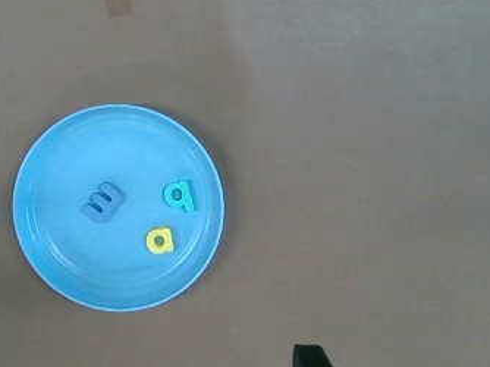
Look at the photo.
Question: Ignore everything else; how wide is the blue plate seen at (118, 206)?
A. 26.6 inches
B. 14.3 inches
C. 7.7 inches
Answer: C.

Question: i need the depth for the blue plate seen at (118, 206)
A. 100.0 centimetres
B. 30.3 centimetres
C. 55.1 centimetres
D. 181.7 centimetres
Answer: C.

